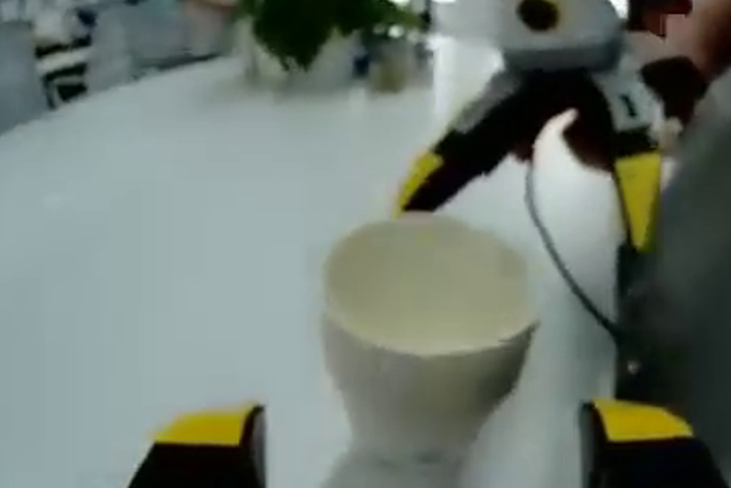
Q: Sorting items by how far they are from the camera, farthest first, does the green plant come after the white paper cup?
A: no
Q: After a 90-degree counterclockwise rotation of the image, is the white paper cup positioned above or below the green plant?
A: above
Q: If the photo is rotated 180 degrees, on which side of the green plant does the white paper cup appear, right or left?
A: left
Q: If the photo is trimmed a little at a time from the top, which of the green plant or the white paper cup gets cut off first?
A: the green plant
